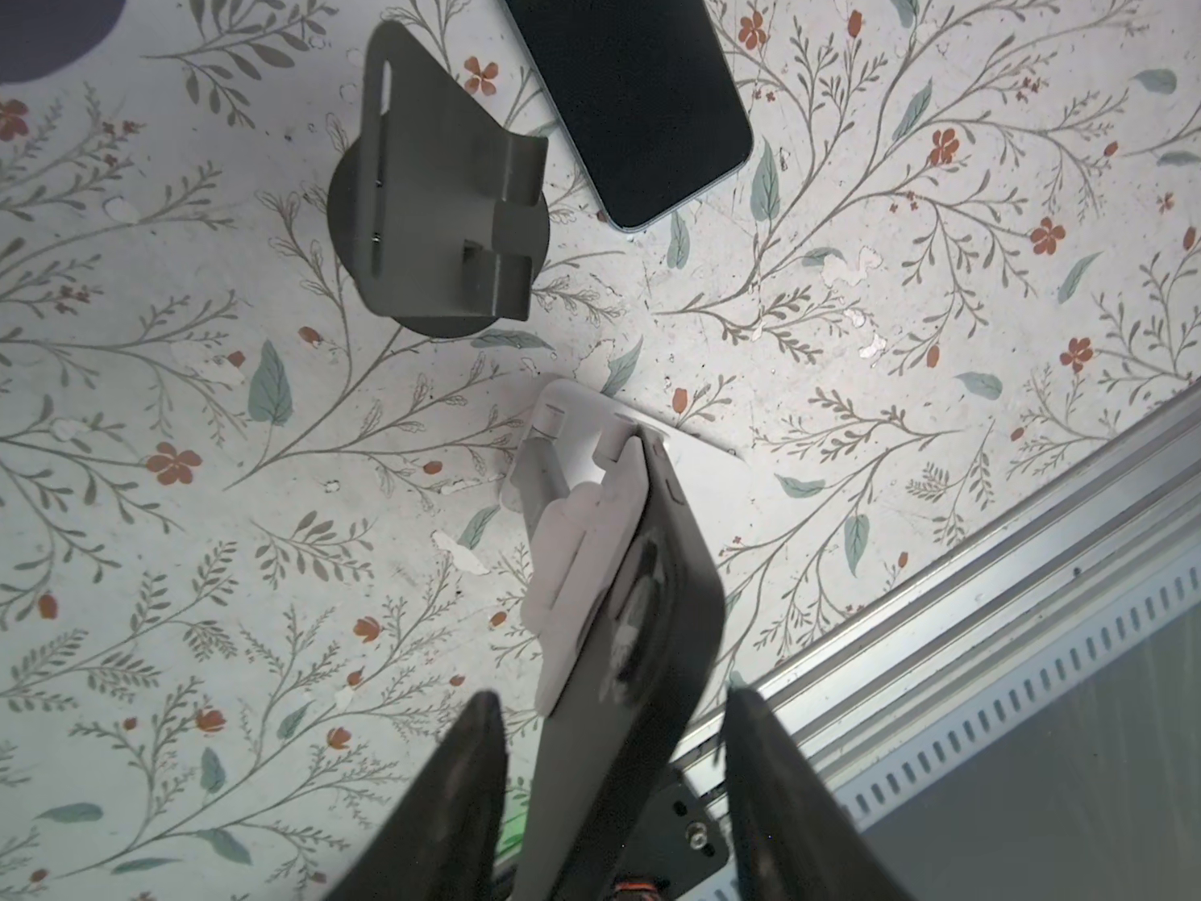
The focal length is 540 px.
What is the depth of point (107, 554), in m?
0.229
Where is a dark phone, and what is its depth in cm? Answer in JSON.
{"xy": [605, 5], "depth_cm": 20.9}
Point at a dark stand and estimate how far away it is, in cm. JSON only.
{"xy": [444, 237], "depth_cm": 14.9}
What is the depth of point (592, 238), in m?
0.234
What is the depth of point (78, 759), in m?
0.245
